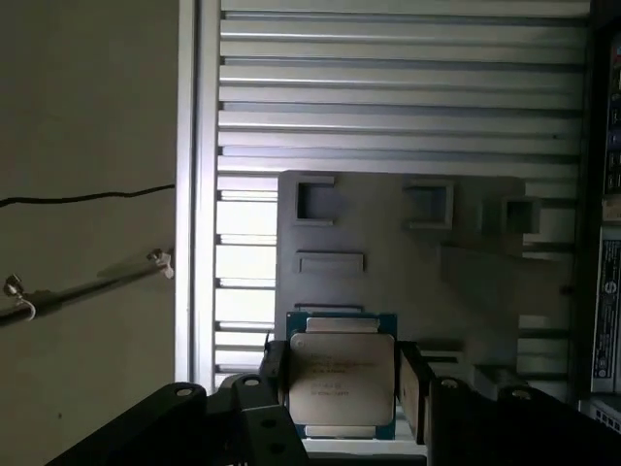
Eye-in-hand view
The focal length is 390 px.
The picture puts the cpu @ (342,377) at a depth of six inches.
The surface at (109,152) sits forty-five inches from the camera.
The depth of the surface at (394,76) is thirteen inches.
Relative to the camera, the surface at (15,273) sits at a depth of forty-six inches.
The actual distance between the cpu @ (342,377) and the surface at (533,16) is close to fourteen inches.
